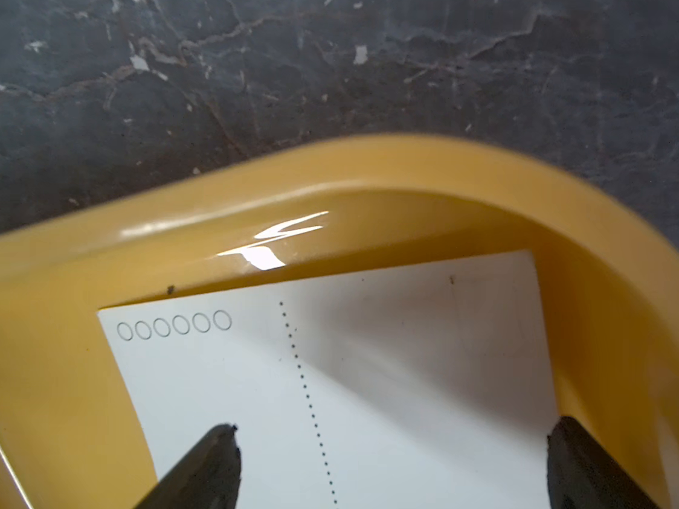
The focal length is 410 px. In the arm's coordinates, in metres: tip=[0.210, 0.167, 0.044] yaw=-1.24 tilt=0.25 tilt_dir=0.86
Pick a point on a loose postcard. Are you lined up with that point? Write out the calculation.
Loose postcard: at (381, 377)
Spot straight below the gripper: (402, 381)
Error right in the image: about -0.006 m
Error up in the image: about 0.000 m
Image right, in the arm's axes = (cos(yaw), sin(yaw)) = (cos(-1.24), sin(-1.24)) = (0.325, -0.946)
Image up, in the arm's axes = (-sin(yaw), cos(yaw)) = (0.946, 0.325)
Move = error right * image right + error up * image up = -0.006 * (0.325, -0.946) + 0.000 * (0.946, 0.325) = (-0.002, 0.006) m
Target = tip + move = (0.210, 0.167) + (-0.002, 0.006) = (0.208, 0.173) m
Length of the move = sqrt((-0.002)^2 + 0.006^2) = 0.006 m
Lined up (within 0.02 m)? 0.006 < 0.02, so yes
